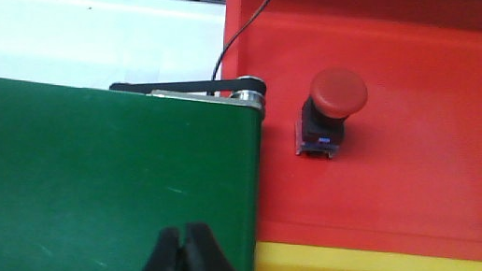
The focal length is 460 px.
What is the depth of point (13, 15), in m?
0.444
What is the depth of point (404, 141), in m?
0.388
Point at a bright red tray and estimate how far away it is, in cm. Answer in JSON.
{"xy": [400, 190], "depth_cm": 36.5}
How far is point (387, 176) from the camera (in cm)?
37.2
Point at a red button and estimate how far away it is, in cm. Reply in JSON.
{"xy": [337, 91], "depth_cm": 31.7}
